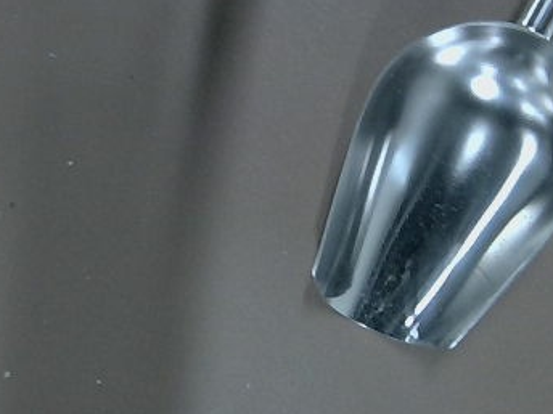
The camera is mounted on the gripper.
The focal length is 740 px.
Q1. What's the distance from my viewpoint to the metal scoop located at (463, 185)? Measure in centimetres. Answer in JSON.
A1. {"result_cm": 32}

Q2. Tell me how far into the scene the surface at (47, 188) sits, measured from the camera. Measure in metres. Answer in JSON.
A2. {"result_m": 0.35}

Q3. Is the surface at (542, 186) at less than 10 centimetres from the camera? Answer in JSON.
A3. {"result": false}

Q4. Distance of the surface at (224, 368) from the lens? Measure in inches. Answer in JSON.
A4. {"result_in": 14}

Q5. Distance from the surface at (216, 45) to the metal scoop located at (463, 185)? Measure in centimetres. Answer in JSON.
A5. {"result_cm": 13}

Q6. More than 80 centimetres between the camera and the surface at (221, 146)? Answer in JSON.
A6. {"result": false}

